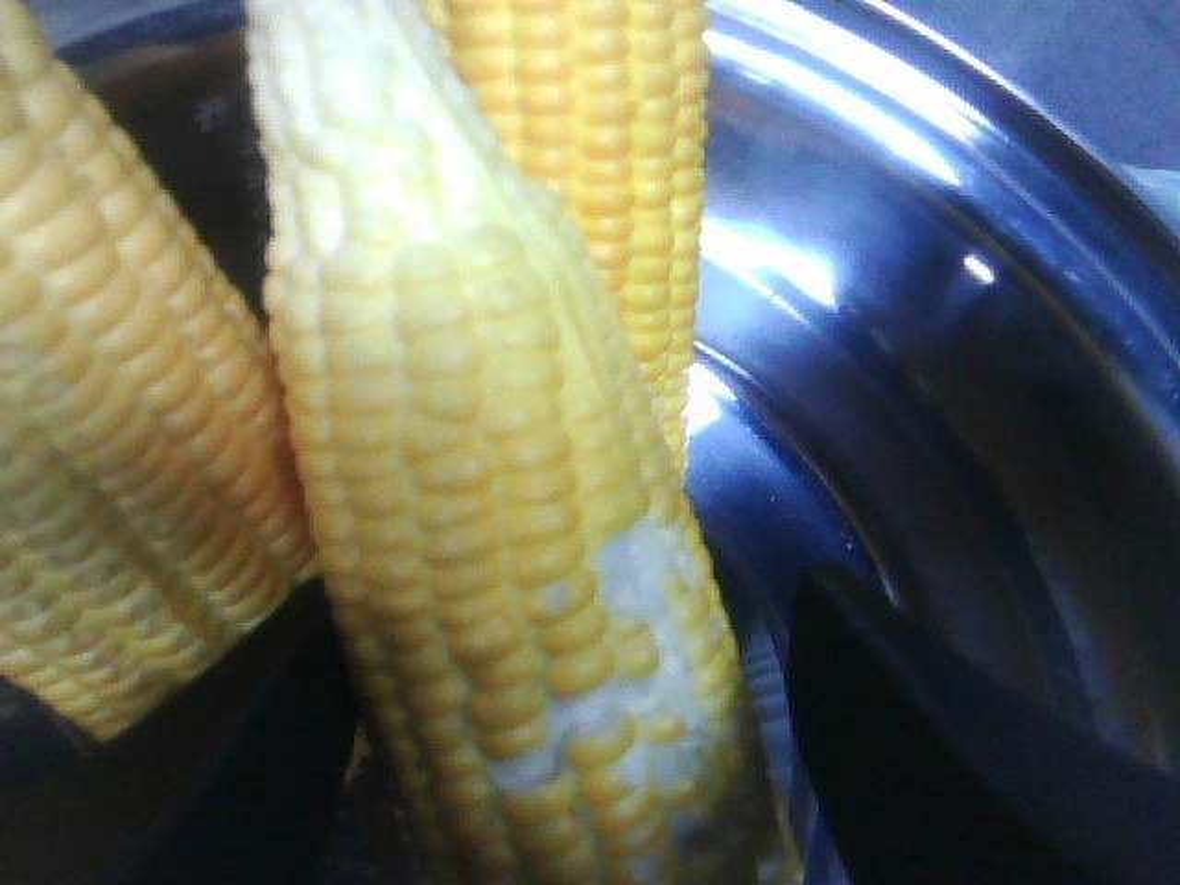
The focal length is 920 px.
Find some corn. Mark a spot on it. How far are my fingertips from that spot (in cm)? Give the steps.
Where the fingertips would meet: pixel (570, 634), depth ≈ 12.0 cm
Corn: pixel (526, 603), depth ≈ 9.1 cm
Ahead = object depth - fingertip depth = 9.1 - 12.0 = -2.9 cm
Right of the fingertips ≈ -0.4 cm
Down from the fingertips ≈ -1.0 cm
Distance = √(ahead² + right² + down²) = √((-2.9)² + (-0.4)² + (-1.0)²) = 3.1 cm
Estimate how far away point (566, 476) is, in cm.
9.3
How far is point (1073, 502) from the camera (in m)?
0.16
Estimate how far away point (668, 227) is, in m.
0.13
